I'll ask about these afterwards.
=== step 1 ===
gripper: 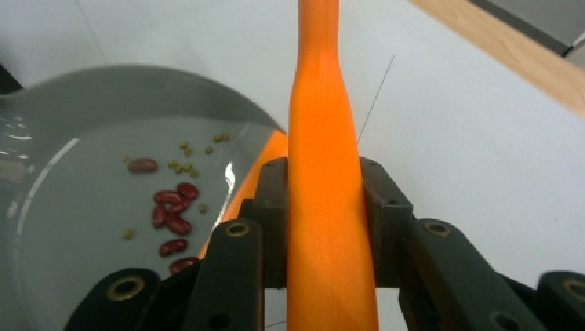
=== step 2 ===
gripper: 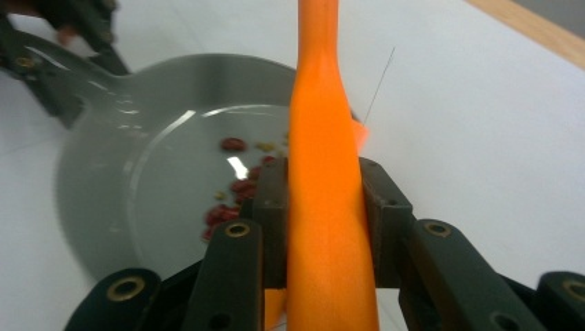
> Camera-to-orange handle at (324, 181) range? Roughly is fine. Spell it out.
Nine centimetres.
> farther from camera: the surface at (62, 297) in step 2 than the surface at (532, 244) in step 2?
No.
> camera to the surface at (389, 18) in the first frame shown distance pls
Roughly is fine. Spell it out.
Twenty-nine centimetres.
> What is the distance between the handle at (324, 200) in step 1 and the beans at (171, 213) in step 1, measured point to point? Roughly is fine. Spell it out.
Thirteen centimetres.
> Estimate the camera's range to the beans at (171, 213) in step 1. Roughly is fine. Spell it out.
Eighteen centimetres.
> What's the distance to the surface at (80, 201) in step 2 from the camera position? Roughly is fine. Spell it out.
Eighteen centimetres.
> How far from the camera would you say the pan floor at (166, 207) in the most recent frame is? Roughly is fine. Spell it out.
Eighteen centimetres.
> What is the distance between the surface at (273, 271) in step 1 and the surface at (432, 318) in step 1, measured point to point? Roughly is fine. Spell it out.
Four centimetres.
